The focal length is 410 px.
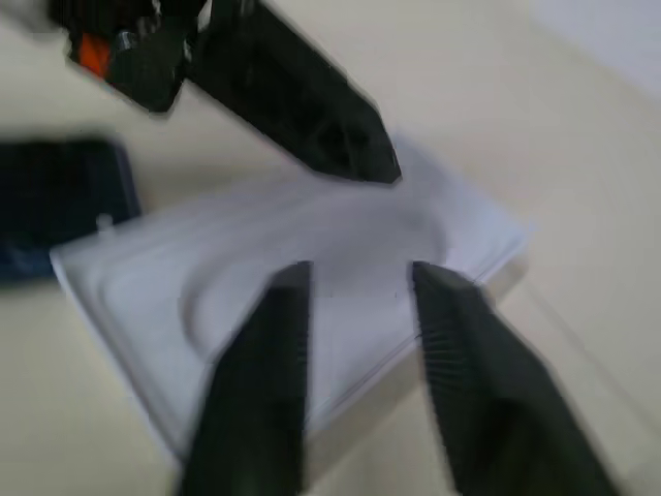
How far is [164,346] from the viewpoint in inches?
4.94

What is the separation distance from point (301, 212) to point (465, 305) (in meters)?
0.11

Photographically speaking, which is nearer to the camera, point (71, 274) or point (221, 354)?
point (221, 354)

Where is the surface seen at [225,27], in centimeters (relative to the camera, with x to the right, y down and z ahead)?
(-2.8, -6.1, 11.2)

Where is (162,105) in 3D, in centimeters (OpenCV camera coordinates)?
(-4.7, -4.1, 11.8)

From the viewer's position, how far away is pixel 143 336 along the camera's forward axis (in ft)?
0.41

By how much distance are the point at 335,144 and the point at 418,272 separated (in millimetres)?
56

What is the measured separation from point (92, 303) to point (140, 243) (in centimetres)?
2.8

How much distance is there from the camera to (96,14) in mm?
106

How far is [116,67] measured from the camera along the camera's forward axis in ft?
0.36

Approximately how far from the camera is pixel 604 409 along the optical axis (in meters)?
0.15

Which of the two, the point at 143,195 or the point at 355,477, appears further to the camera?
the point at 143,195

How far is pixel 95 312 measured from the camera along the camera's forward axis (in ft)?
0.42

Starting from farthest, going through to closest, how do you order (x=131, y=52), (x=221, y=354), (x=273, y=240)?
1. (x=273, y=240)
2. (x=131, y=52)
3. (x=221, y=354)

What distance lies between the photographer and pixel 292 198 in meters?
0.18

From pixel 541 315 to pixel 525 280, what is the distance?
17 millimetres

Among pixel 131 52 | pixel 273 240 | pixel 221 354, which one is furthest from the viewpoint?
pixel 273 240

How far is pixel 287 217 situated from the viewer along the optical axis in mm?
168

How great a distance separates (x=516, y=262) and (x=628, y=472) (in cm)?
8.7

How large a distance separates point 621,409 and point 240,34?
0.609ft

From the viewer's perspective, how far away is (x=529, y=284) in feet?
0.59

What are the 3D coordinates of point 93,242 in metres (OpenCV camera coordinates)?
(-0.082, -0.002, 0.143)
